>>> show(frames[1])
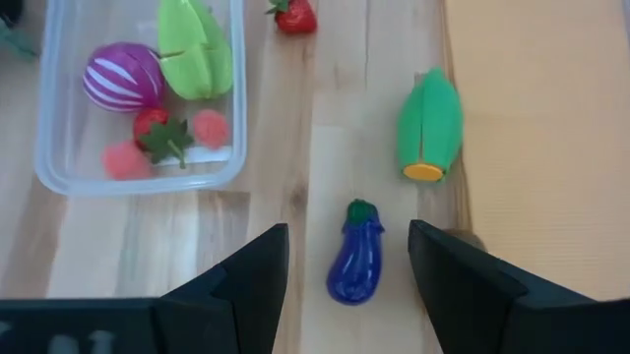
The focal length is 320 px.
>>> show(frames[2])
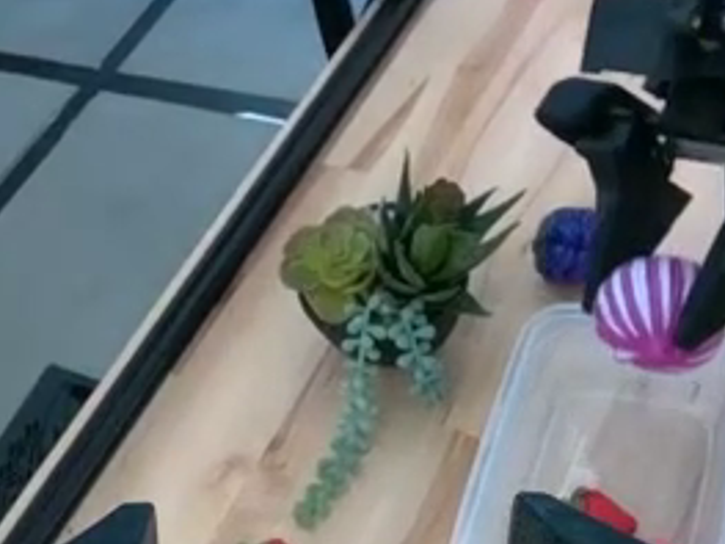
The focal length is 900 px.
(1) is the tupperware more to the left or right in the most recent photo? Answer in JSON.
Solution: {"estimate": "right"}
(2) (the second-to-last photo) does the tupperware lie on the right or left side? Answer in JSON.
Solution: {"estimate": "left"}
